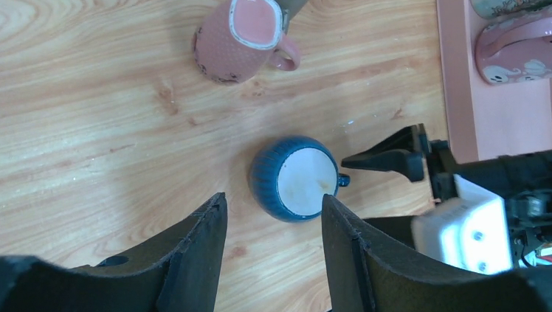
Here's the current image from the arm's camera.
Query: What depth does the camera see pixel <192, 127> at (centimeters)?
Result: 31.2 cm.
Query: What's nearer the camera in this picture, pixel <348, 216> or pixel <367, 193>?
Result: Pixel <348, 216>.
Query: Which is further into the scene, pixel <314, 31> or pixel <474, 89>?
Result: Pixel <474, 89>.
